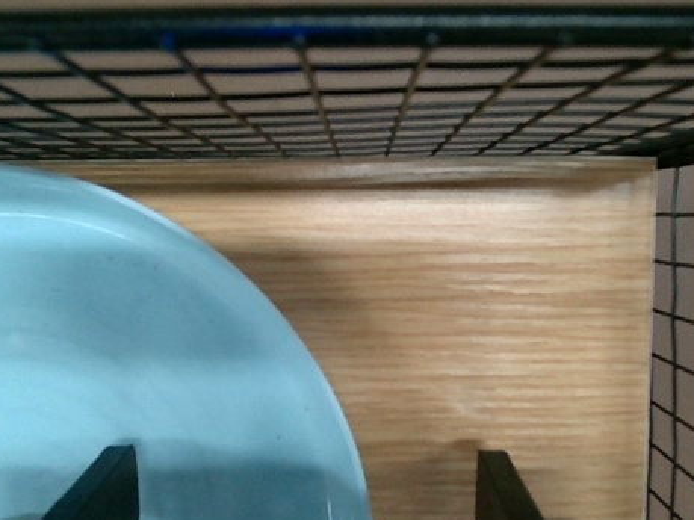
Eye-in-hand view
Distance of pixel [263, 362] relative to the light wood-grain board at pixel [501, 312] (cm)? roughly 6.3 centimetres
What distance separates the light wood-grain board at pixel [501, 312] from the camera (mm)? roughly 154 millimetres
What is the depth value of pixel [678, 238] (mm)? roughly 150 millimetres
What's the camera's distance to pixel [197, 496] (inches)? roughly 6.0 inches
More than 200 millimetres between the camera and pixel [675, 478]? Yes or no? no
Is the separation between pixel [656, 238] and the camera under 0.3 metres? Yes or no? yes
